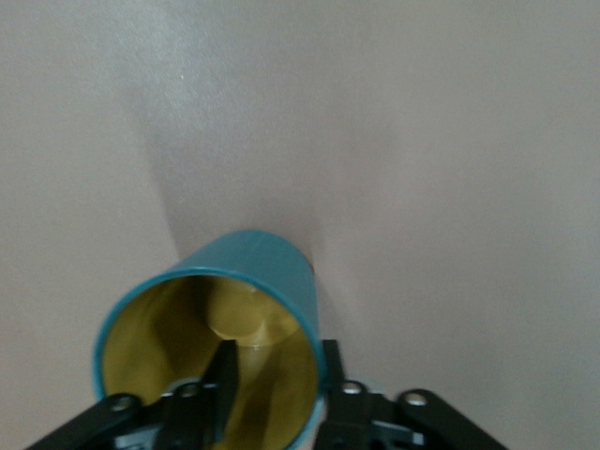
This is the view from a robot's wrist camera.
**So how far away from us is the surface at x=340, y=75 in this picture? (in millimetres)**
197 millimeters

**The cup at x=254, y=264 from the surface at x=172, y=62, distance? (in millimetres)**
126 millimeters

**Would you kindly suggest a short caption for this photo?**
Robot gripper reaching for a cup

**Distance of the cup at x=254, y=264 from the lens? (in millimetres)**
136 millimeters

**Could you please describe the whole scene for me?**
A blue cup with a yellow interior is at the bottom of the view, with its open end facing the camera. Two black gripper fingers reach in from the bottom edge, one overlapping the cup's opening and the other beside its right side. The rest of the view is a plain, greyish surface with soft shadows and a faint sheen.

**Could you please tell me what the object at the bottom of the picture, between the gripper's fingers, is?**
A blue cup with a yellow inside

**Out of the surface at x=274, y=365 and the surface at x=495, y=227, which one is the farther away?**
the surface at x=495, y=227

